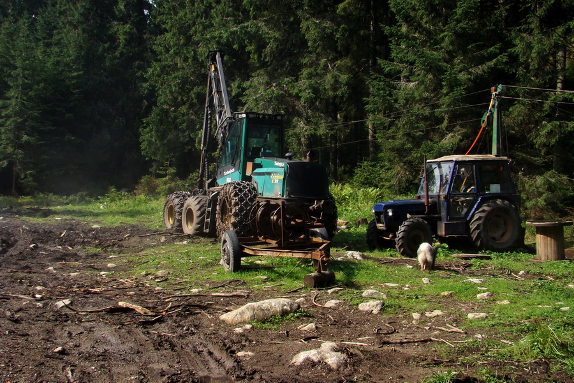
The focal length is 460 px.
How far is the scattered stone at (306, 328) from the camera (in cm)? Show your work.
Opposite edges: (296, 328), (316, 328)
True size ≈ 22.5 cm
Apparent size = 316 - 296 = 20 px
Distance from the camera = focal length × true size / apparent size = 460 × 22.5 / 20 = 517.5 cm
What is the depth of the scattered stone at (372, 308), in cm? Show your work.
Opposite edges: (358, 307), (382, 307)
True size ≈ 32.6 cm
Apparent size = 382 - 358 = 24 px
Distance from the camera = focal length × true size / apparent size = 460 × 32.6 / 24 = 624.8 cm
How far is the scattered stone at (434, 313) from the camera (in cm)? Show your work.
Opposite edges: (425, 315), (443, 311)
True size ≈ 23.8 cm
Apparent size = √((443 - 425)² + (315 - 311)²) = 18 px
Distance from the camera = focal length × true size / apparent size = 460 × 23.8 / 18 = 608.2 cm
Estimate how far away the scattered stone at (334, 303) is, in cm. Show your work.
Opposite edges: (324, 303), (341, 303)
True size ≈ 23.8 cm
Apparent size = 341 - 324 = 17 px
Distance from the camera = focal length × true size / apparent size = 460 × 23.8 / 17 = 644.0 cm
